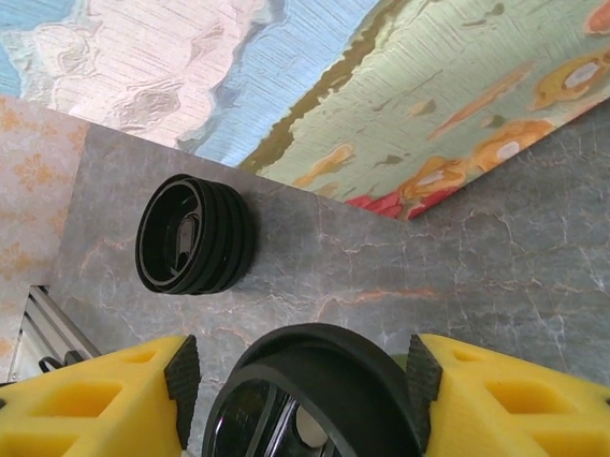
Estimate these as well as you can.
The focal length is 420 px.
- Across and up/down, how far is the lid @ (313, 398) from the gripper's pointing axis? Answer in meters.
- Right: 0.003 meters / down: 0.033 meters.
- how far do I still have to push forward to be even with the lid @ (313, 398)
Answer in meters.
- Roughly 0.014 meters.
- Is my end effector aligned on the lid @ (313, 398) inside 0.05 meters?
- yes
